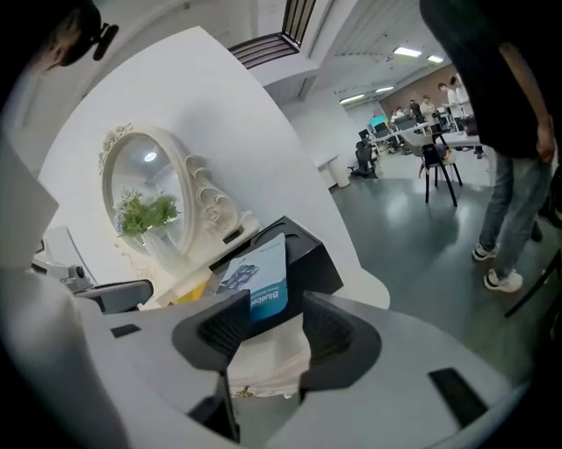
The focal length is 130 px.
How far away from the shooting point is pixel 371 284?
0.145 metres

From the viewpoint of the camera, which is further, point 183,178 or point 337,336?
point 183,178

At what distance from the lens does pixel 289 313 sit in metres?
0.165

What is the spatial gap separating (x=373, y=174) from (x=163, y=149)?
3.659 m

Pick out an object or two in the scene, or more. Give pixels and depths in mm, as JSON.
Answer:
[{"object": "carton", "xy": [309, 267], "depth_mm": 152}]

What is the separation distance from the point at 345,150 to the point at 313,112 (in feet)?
4.193

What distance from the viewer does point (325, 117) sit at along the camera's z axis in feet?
9.022

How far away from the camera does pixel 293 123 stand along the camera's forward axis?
266.8 cm

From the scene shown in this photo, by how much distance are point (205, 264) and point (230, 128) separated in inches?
18.99

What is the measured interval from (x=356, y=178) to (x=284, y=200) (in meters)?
3.386

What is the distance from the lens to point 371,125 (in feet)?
11.177

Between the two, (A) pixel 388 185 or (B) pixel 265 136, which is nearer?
(B) pixel 265 136

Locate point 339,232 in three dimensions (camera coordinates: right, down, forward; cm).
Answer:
(28.6, 2.7, 58.5)

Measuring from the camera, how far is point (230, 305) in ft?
0.262

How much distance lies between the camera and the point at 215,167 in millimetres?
423

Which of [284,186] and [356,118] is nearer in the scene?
[284,186]

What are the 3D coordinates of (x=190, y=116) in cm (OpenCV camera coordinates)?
(-33.1, -42.2, 35.9)

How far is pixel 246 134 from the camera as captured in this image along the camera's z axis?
422 mm
